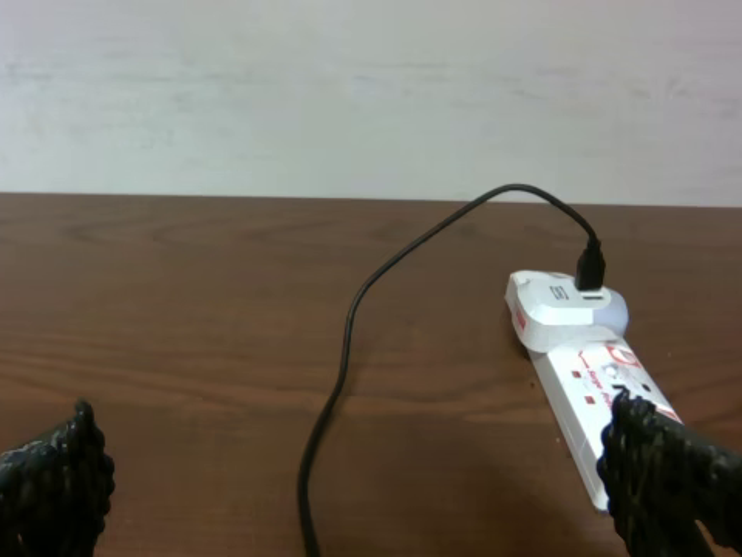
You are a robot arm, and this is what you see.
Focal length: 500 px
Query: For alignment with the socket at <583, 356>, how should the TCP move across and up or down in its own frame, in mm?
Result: Right: 149 millimeters and down: 106 millimeters
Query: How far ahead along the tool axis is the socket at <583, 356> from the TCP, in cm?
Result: Roughly 20 centimeters
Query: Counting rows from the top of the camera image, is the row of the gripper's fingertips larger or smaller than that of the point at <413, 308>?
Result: Larger
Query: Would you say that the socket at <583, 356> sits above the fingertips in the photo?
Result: Yes
